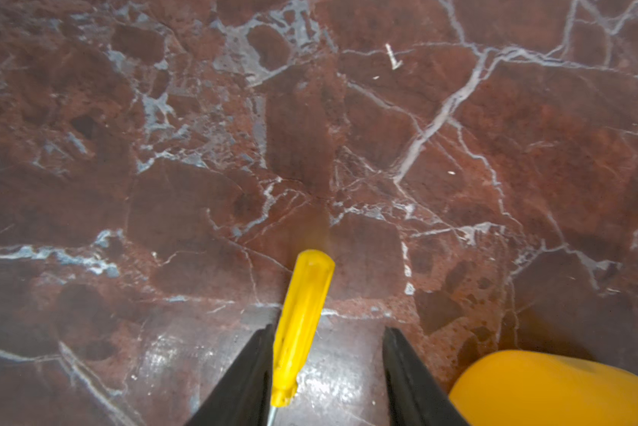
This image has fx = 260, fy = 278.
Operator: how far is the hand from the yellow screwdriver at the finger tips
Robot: It measures 22 mm.
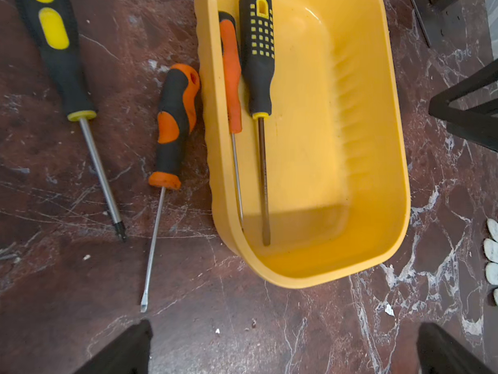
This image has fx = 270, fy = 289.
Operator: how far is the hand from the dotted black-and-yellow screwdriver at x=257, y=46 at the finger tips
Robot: It measures 189 mm.
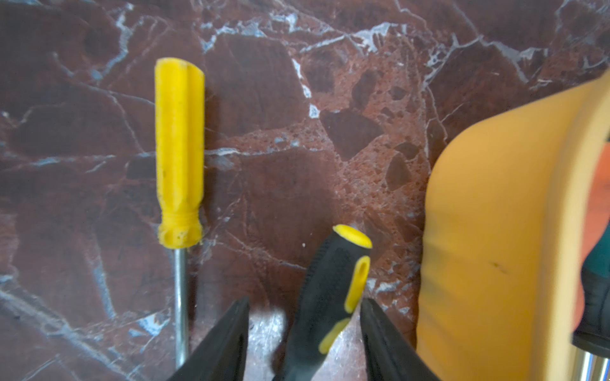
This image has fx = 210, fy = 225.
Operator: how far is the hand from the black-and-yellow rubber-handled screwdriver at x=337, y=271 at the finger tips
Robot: It measures 25 mm.
